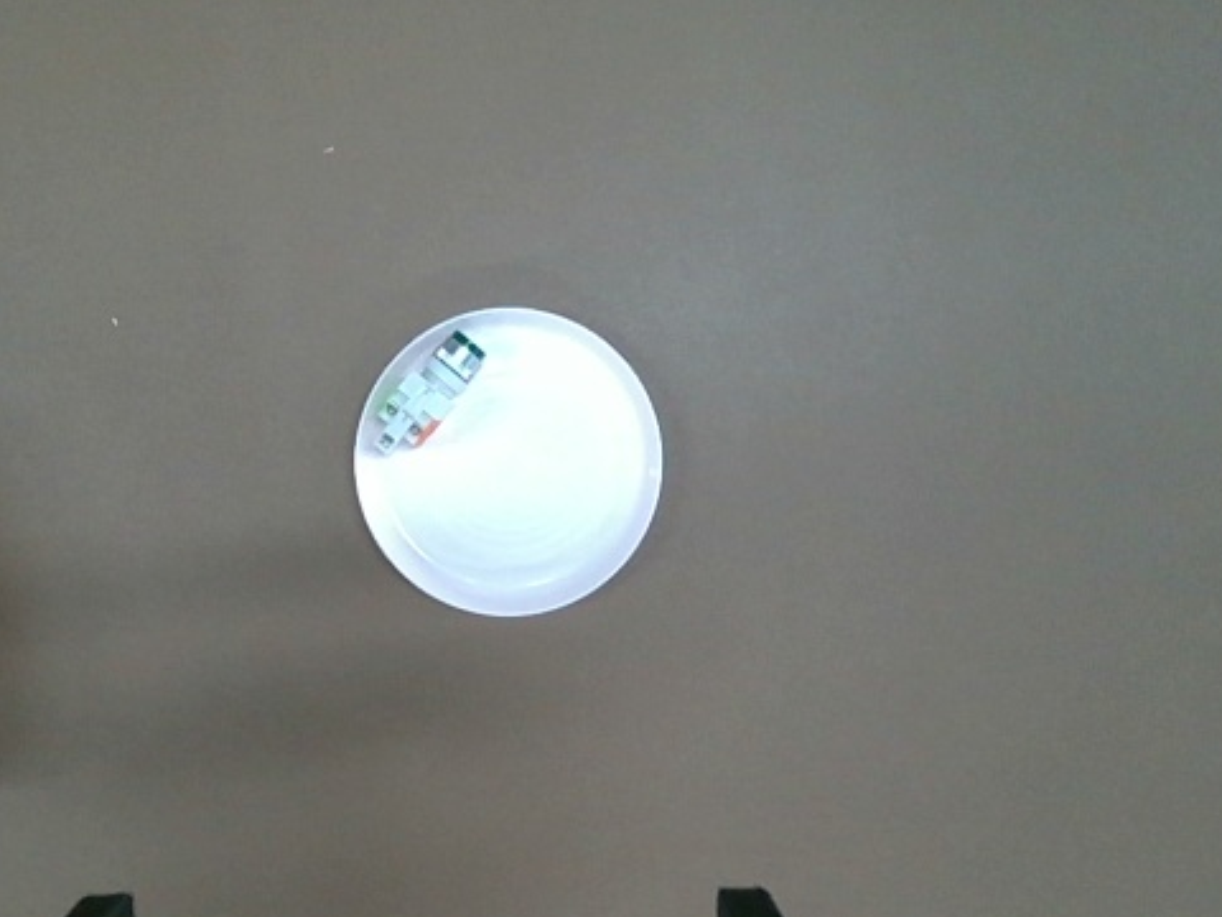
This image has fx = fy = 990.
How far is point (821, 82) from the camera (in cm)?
57.0
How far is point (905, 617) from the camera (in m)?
0.61
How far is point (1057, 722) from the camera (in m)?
0.62
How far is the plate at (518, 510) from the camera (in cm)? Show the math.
Actual size ≈ 18.4 cm
Opposite edges: (507, 309), (507, 615)
Apparent size = 615 - 309 = 306 px
Distance from the camera = focal length · actual size / apparent size = 990 · 18.4 / 306 = 59.5 cm
